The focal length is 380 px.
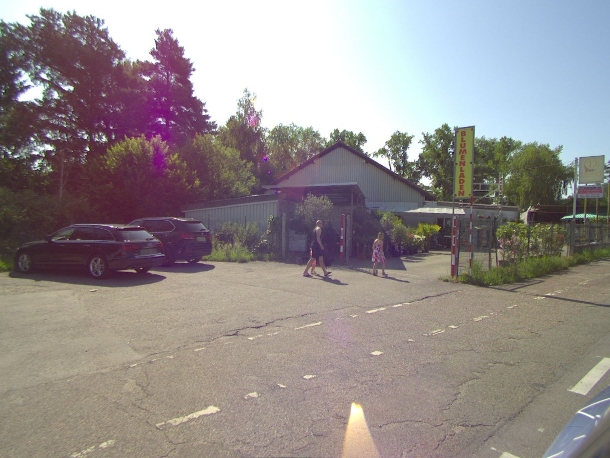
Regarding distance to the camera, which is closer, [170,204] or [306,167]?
[170,204]

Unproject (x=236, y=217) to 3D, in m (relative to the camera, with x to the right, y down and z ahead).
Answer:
(-3.59, -0.59, 19.65)

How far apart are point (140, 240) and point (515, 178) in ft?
172

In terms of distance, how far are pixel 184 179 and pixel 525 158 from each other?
45183mm

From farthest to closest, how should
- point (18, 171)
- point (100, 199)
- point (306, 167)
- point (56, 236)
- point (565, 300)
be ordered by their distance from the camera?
point (306, 167)
point (18, 171)
point (100, 199)
point (56, 236)
point (565, 300)

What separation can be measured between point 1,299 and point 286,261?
9.96 metres

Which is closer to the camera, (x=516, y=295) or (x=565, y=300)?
(x=565, y=300)

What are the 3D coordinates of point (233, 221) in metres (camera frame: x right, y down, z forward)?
(-3.73, -0.35, 19.66)

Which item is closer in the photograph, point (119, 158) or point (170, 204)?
point (119, 158)

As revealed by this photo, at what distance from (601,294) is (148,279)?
11397 mm

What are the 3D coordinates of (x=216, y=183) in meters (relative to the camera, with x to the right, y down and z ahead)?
(-5.75, -2.85, 24.24)

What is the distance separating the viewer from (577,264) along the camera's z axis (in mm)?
16727

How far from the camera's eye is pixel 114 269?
984 centimetres

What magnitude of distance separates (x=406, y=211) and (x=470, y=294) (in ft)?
61.2

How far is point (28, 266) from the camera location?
36.1ft

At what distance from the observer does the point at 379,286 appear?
10.1m

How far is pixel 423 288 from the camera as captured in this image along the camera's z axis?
994cm

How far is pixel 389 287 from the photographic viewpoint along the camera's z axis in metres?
9.95

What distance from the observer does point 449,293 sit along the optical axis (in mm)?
9415

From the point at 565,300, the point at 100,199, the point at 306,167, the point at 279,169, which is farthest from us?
the point at 279,169

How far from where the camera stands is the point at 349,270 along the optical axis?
13.4m

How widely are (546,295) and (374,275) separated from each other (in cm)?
473

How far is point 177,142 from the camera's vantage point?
28479mm
